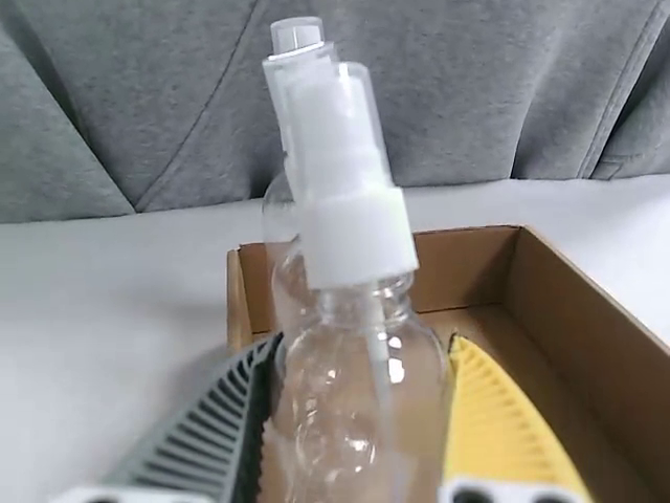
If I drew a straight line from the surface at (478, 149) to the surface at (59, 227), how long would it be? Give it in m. 0.350 m
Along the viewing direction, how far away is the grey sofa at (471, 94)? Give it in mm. 381 mm
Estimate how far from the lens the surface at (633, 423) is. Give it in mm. 196 mm
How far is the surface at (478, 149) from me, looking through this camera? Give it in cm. 41.1 cm
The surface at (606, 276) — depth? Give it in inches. 12.8 in
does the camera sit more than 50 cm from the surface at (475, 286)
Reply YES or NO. NO
